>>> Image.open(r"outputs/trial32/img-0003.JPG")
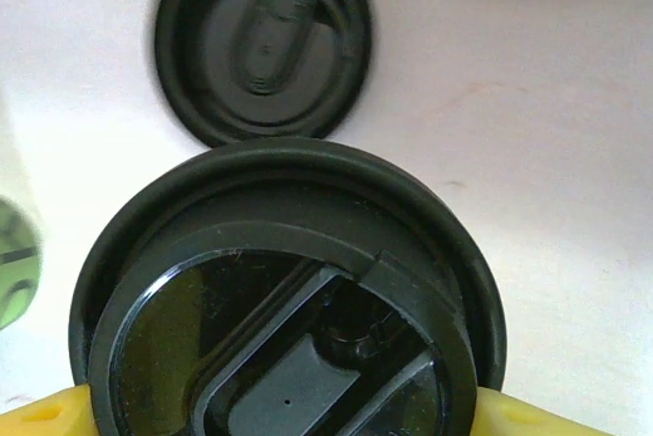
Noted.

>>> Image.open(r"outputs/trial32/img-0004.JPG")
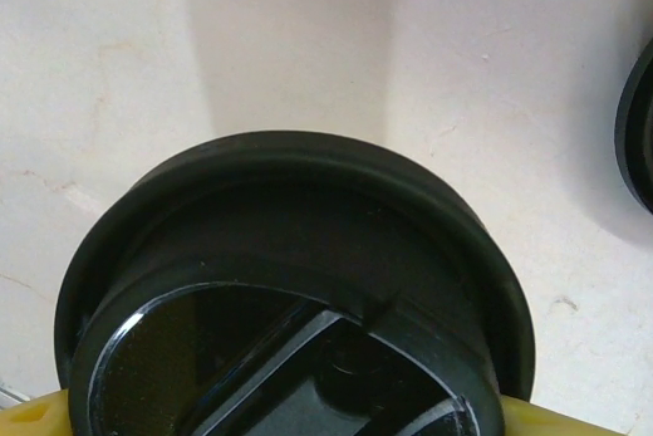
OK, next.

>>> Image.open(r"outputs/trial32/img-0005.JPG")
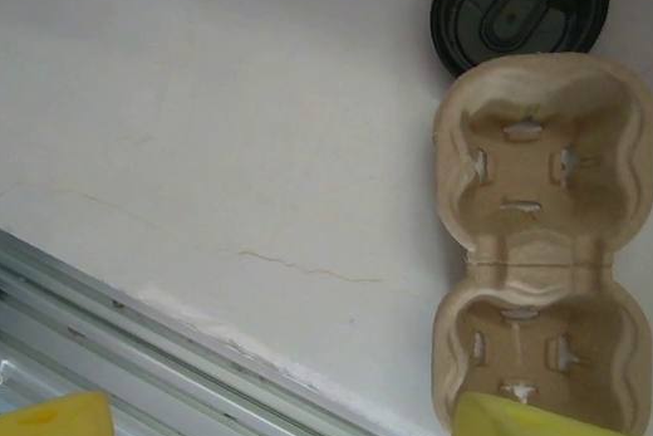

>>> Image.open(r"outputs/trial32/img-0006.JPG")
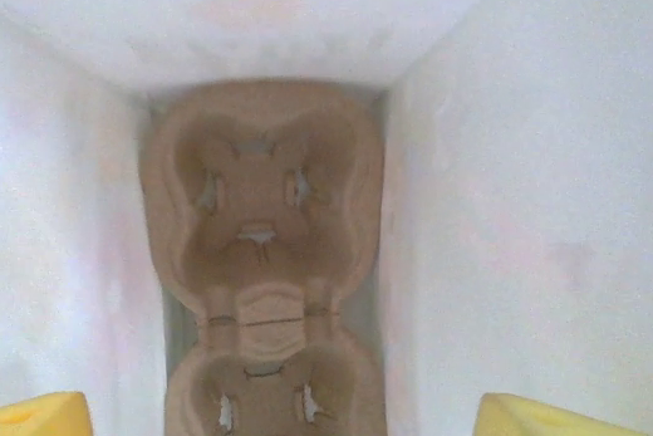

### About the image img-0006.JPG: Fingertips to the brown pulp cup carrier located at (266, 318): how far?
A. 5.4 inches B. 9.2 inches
A

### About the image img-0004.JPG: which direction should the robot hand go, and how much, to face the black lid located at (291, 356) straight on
0.0 inches to the right / 0.8 inches up

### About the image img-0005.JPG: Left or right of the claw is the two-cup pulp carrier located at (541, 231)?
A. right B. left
A

